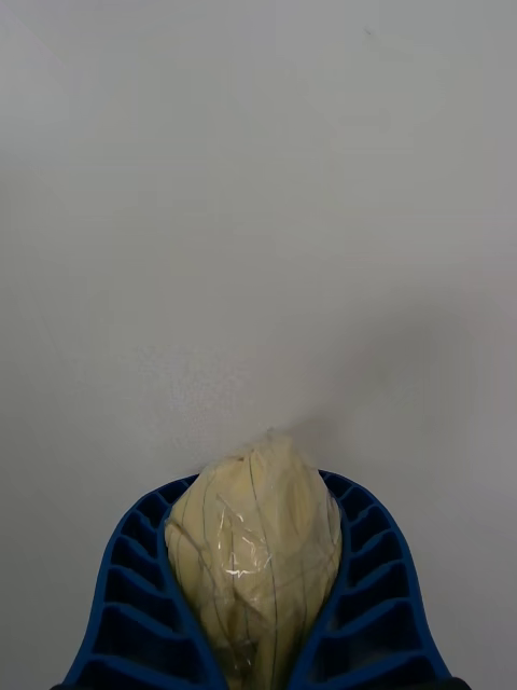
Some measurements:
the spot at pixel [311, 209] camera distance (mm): 166
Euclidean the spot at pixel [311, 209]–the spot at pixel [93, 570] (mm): 158
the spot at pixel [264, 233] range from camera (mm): 166
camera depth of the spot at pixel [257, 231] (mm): 166
